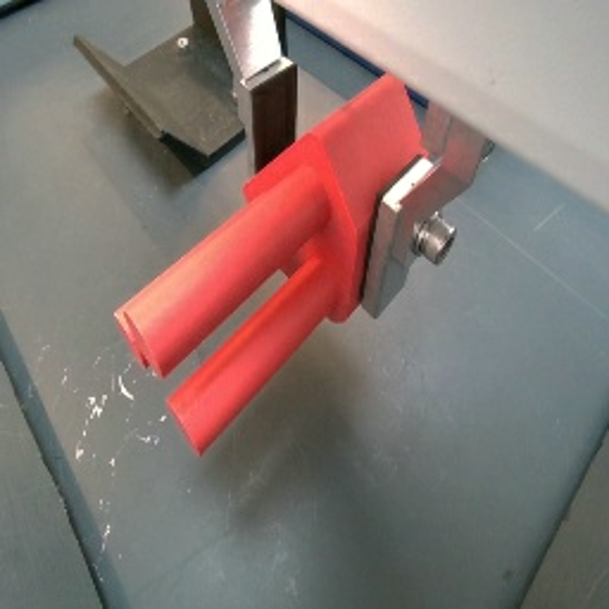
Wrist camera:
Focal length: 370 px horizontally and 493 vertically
[request] What's the z-distance of point (70,143) from the camera?
[reply] 27.8 centimeters.
[request] Give me the direct distance from point (424,391) to point (564,581).
[reply] 7.6 centimeters.
[request] What distance is there between point (255,457) and point (70,143)?
[reply] 23.4 centimeters.
